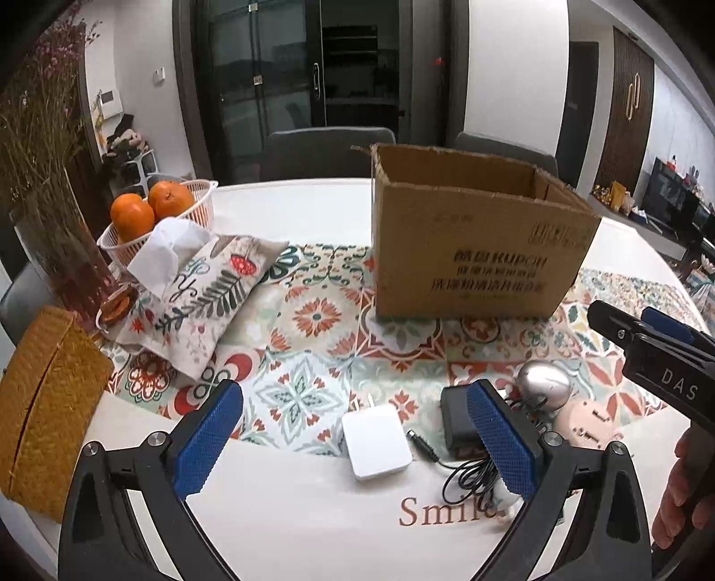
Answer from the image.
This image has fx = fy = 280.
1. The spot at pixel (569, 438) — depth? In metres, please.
0.156 metres
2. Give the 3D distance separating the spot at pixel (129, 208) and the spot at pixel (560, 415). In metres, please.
0.603 metres
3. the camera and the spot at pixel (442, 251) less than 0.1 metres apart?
No
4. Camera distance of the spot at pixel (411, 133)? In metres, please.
1.369 metres
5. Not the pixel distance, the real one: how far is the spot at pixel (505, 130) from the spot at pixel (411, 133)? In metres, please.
0.557 metres
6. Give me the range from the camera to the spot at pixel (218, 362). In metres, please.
0.259 metres
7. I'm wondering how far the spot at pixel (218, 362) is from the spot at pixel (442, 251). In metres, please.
0.245 metres
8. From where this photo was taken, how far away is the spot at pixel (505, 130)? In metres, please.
1.059 metres
